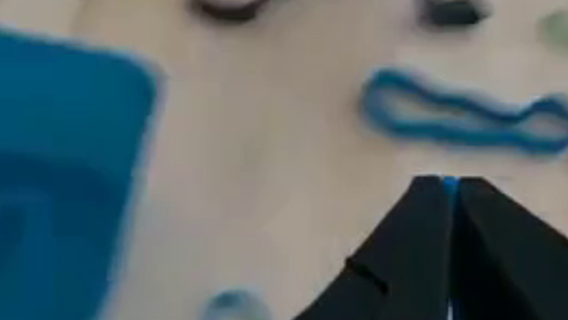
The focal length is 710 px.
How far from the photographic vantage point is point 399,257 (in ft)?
0.254

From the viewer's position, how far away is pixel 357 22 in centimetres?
46.0

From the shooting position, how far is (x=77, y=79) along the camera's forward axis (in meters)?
0.308

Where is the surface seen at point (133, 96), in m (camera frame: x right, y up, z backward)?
(-0.061, 0.027, -0.302)

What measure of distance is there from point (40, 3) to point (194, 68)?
91 millimetres

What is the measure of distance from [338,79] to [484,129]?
0.094 meters

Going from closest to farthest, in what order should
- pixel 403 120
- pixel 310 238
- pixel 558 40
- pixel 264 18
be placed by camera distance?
pixel 310 238, pixel 403 120, pixel 264 18, pixel 558 40

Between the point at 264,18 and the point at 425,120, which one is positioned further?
the point at 264,18

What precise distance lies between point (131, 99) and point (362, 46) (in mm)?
188

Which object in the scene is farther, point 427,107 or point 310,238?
point 427,107

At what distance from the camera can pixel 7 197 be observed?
0.324 m

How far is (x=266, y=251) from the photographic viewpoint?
0.337 metres

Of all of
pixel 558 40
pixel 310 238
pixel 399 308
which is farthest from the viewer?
pixel 558 40

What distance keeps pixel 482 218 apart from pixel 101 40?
339 mm

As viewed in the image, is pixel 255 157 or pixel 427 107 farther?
pixel 427 107

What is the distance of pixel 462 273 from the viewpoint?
0.088 m

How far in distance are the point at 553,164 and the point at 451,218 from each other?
14.29 inches

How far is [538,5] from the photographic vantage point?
53.0 cm

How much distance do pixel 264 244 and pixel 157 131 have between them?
0.081 m

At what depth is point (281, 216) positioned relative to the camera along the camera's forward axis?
13.82 inches

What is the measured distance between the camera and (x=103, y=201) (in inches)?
13.09

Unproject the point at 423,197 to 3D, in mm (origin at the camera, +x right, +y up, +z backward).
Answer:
(19, -5, -97)

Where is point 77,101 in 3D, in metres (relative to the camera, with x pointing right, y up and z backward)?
(-0.088, 0.026, -0.317)
